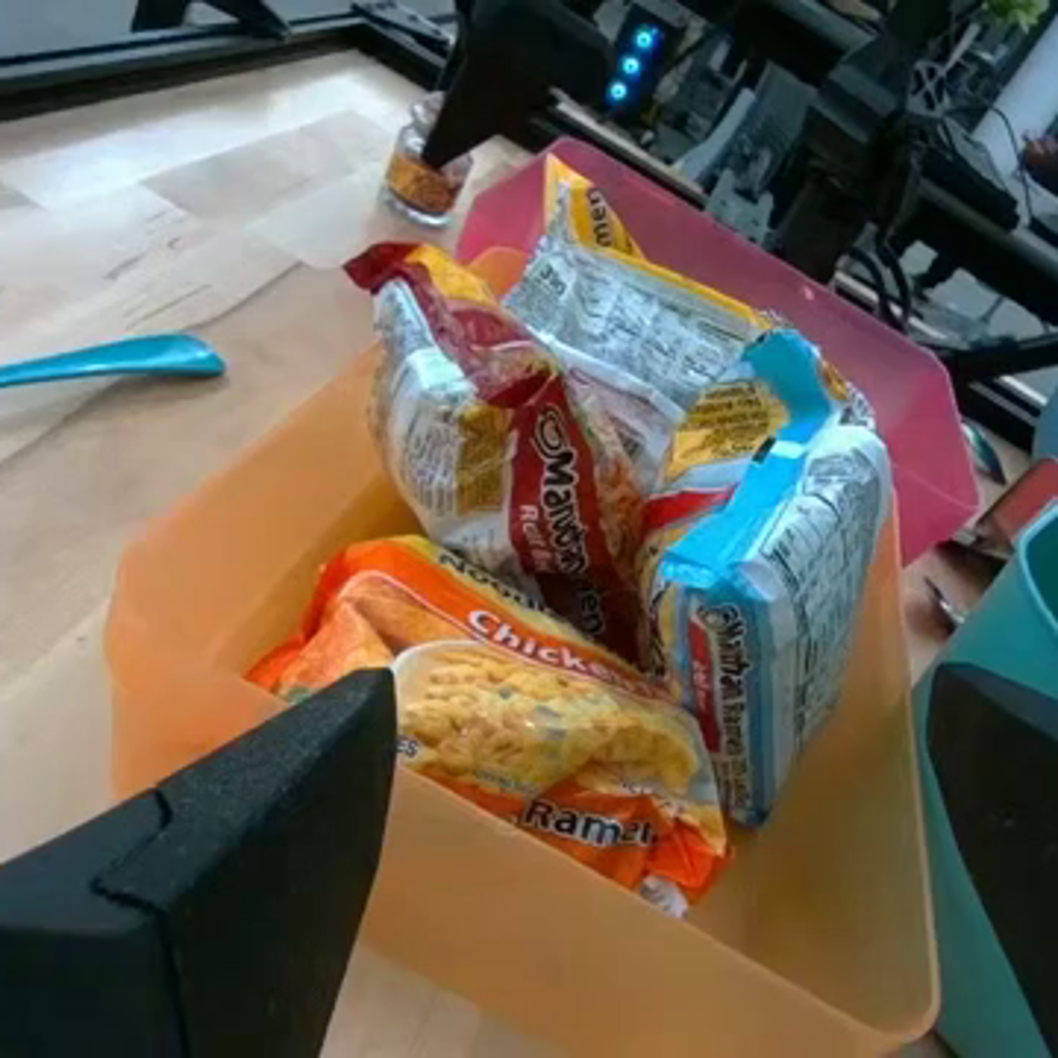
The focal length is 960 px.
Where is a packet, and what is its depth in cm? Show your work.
Pixel: (548, 733)
Opposite edges: (315, 597), (722, 820)
Apparent span = √((722 − 315)² + (820 − 597)²) = 464 px
Actual span ≈ 11.4 cm
Distance = focal length × actual span / apparent span = 960 × 11.4 / 464 = 23.6 cm
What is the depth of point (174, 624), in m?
0.202
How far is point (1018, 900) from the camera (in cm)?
8.9
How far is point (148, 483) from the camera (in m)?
0.290
